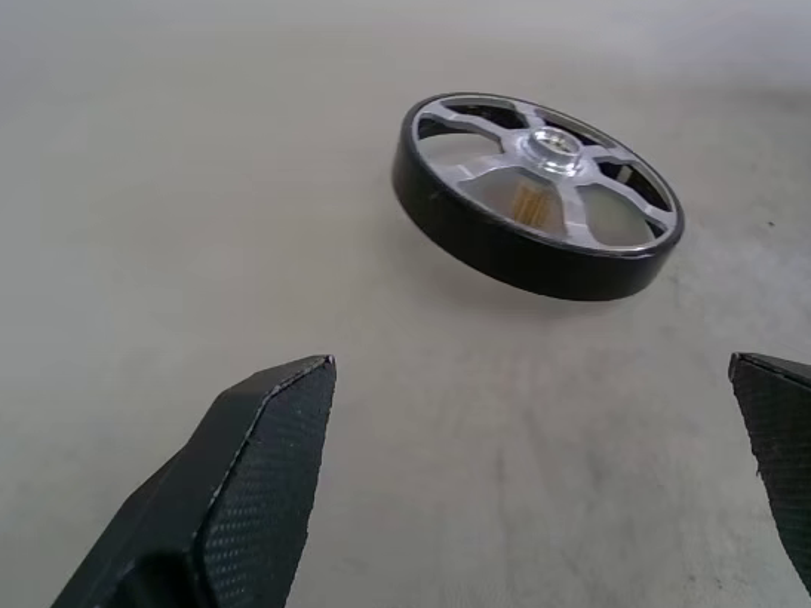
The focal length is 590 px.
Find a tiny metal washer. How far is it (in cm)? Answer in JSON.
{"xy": [541, 251], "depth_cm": 13.0}
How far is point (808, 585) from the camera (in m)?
0.078
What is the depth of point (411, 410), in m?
0.135
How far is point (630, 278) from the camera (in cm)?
14.2
